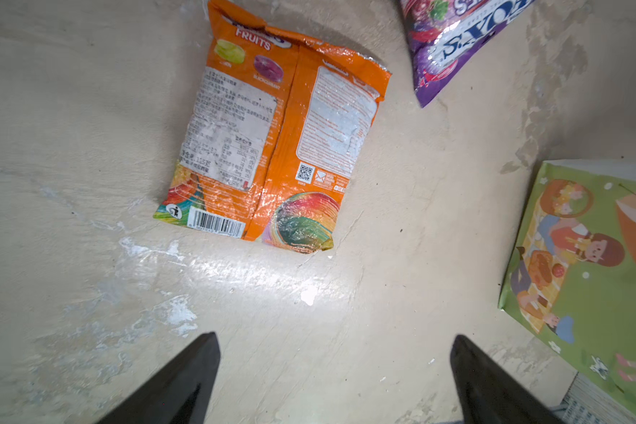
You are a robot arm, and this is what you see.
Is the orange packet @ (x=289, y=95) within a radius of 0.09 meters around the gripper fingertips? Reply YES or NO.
NO
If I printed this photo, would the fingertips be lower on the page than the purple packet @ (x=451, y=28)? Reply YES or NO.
YES
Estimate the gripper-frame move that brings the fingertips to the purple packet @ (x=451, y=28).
right by 0.094 meters / up by 0.121 meters / forward by 0.162 meters
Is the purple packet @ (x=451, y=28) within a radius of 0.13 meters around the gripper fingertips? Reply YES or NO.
NO
